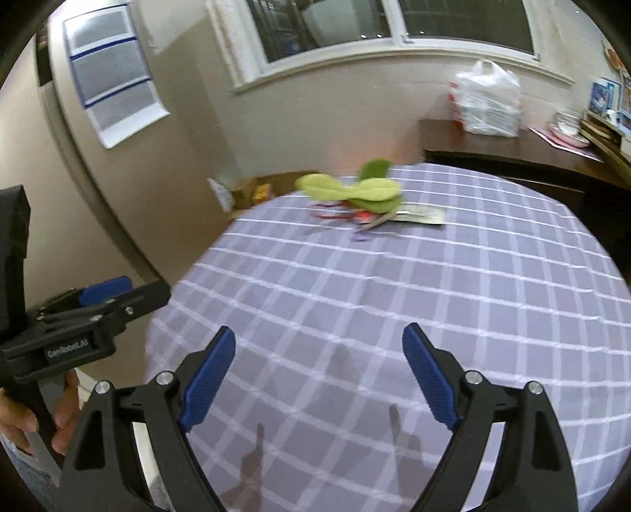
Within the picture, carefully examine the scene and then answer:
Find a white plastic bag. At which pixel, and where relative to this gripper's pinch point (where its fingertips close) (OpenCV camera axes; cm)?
(487,99), offset (54.8, -56.6, 36.8)

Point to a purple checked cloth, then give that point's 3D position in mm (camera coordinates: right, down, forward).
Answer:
(434, 295), at (101, 28, 191)

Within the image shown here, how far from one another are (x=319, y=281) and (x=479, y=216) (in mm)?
209

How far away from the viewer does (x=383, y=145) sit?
0.96m

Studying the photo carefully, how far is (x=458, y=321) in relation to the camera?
0.547ft

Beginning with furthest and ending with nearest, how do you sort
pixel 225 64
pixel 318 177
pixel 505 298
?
pixel 225 64 → pixel 318 177 → pixel 505 298

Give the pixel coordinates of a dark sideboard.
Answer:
[513, 154]

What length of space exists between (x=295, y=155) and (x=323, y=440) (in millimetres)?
1215

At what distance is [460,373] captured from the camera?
7.1 centimetres

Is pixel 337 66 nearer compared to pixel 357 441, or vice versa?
pixel 357 441

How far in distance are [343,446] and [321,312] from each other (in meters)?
0.12

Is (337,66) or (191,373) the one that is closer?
(191,373)

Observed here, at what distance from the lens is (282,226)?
0.32 m

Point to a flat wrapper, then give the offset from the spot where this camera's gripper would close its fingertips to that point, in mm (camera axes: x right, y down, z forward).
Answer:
(418, 215), offset (112, -90, 122)

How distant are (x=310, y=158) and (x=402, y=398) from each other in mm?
1173

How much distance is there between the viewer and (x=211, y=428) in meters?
0.15

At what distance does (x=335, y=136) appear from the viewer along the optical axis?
100.4cm

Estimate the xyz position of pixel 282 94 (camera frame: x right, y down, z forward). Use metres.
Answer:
(-0.158, -0.774, 0.912)

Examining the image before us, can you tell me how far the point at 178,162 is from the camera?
762 millimetres

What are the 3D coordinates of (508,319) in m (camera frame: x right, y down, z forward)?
(0.159, 0.046, 0.151)

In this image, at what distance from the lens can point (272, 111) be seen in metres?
0.99
